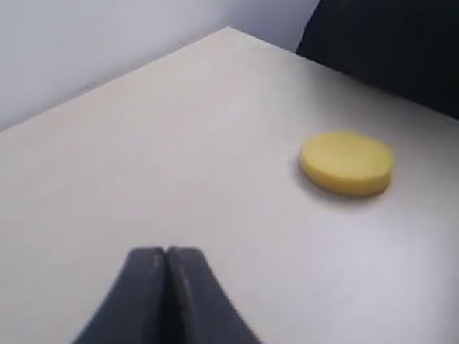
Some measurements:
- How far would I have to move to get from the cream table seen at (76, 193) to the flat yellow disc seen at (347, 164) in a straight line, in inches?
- I'd say 11.5 inches.
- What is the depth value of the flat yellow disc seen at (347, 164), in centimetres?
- 69.3 centimetres, roughly.
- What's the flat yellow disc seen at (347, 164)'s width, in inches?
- That'd be about 4.0 inches.
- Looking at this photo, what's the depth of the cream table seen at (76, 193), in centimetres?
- Around 67.2 centimetres.
